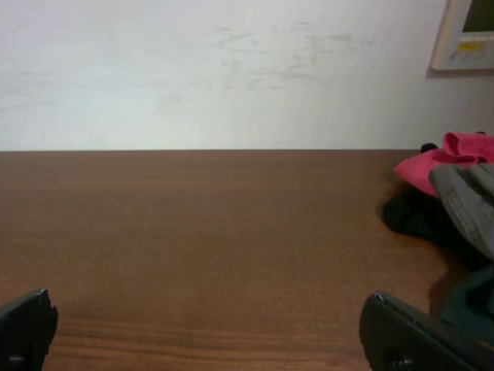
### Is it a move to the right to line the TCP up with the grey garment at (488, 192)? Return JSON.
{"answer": true}

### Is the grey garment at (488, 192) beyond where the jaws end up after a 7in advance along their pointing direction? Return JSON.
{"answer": true}

